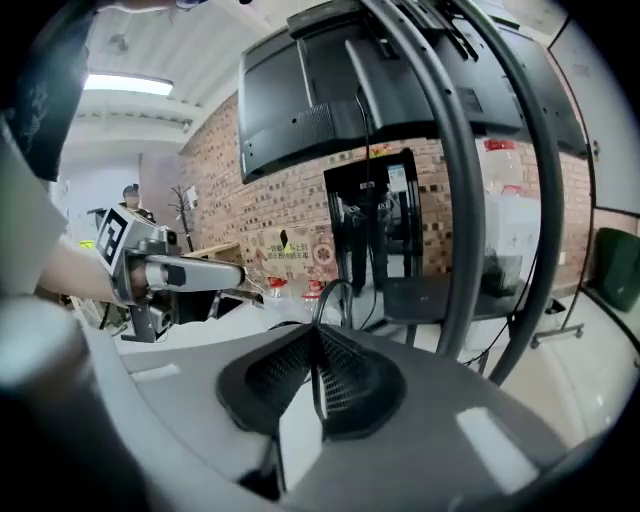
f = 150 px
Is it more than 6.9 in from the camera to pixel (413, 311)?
yes
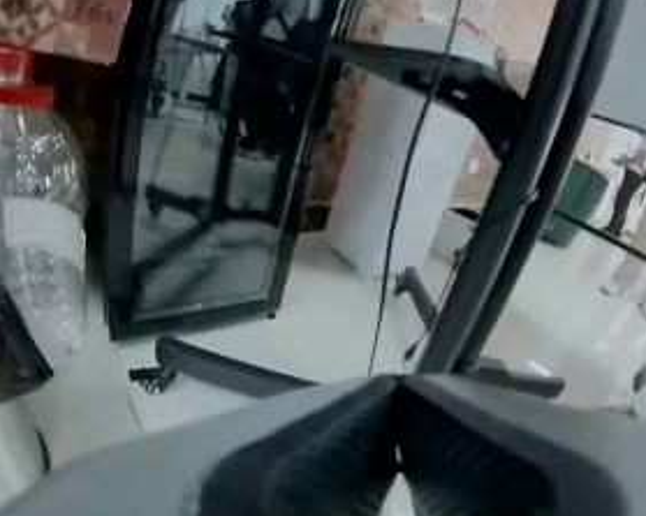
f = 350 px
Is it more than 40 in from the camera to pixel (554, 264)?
yes
